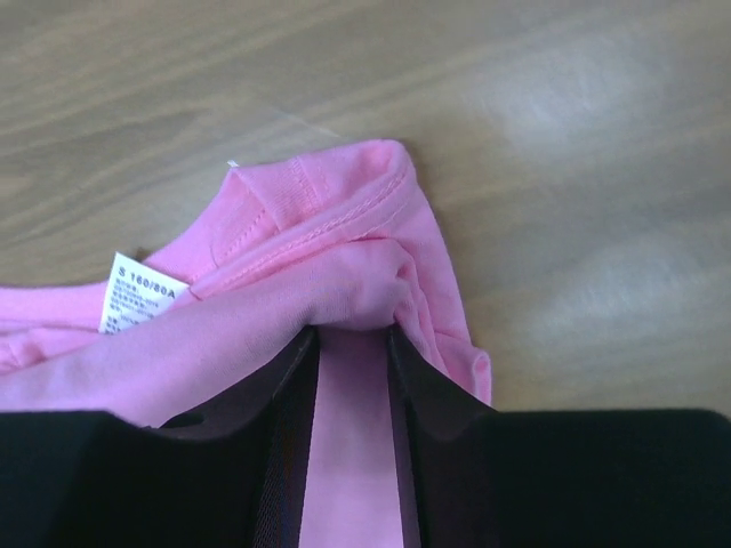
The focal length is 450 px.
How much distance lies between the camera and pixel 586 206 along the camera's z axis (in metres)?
0.14

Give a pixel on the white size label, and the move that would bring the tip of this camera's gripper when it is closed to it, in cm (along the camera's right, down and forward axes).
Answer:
(143, 299), offset (-7.7, -1.1, 1.6)

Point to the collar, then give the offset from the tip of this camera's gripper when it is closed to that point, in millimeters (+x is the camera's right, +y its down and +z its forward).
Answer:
[298,217], offset (-17, -39, -1)

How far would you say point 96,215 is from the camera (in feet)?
0.55

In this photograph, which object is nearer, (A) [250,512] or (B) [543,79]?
(A) [250,512]

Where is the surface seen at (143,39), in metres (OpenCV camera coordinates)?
(-0.075, -0.079, 0.147)

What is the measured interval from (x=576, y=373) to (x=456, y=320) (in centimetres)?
4.4

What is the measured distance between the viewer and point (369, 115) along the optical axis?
141 mm

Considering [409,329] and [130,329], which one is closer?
[409,329]

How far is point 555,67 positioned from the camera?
128mm

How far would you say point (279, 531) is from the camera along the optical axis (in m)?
0.09

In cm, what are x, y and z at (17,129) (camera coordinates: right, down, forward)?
(-13.0, -5.4, 16.4)

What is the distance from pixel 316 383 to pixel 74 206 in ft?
0.38

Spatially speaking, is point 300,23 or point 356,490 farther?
point 356,490

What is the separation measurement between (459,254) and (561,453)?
4.60 inches

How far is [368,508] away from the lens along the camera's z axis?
170mm

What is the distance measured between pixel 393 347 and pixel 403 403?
0.04 meters

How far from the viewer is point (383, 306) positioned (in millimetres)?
140

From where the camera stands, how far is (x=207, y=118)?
5.91 inches
